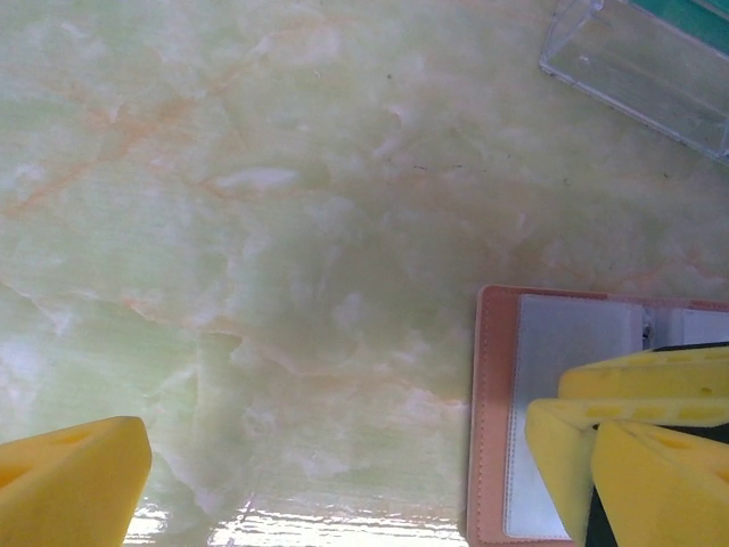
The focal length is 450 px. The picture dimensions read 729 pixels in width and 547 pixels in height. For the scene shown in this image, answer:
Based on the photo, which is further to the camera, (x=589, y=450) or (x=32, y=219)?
(x=32, y=219)

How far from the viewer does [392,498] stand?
174 mm

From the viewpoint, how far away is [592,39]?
207mm

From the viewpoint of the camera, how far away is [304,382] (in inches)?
6.75

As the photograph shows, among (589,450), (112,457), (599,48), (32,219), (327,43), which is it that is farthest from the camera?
(599,48)

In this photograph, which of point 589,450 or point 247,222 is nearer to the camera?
point 589,450

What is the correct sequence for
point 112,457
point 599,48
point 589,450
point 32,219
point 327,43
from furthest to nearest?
1. point 599,48
2. point 327,43
3. point 32,219
4. point 589,450
5. point 112,457

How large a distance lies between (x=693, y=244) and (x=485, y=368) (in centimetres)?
12.0

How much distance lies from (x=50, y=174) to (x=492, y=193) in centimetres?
17.1

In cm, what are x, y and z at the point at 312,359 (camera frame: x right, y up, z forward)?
(-2.0, -3.3, 17.3)

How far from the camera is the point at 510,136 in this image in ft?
0.641

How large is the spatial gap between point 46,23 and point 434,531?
0.243 metres

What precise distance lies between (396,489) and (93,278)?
13.9 centimetres

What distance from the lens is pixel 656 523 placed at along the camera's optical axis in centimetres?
7.5

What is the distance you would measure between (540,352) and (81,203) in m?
0.188

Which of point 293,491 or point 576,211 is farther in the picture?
point 576,211

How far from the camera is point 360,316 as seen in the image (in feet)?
0.582

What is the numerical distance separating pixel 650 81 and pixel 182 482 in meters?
0.267

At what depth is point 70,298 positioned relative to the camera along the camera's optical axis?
0.158 metres

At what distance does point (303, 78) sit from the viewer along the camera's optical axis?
18.0 centimetres

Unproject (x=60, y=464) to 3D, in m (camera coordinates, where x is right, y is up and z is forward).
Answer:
(-0.047, -0.030, 0.069)

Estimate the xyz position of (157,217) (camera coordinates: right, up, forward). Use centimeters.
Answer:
(-7.7, 2.1, 16.6)

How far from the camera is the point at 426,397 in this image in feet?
0.590
